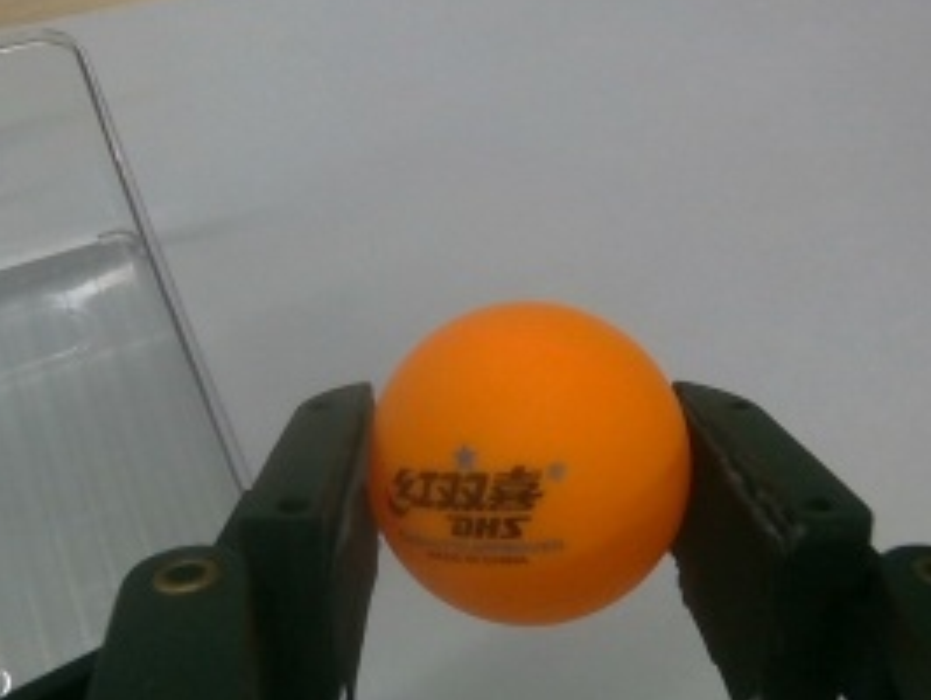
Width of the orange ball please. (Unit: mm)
Measured across, the orange ball comes to 32 mm.
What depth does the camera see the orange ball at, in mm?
In camera coordinates, the orange ball has a depth of 69 mm.
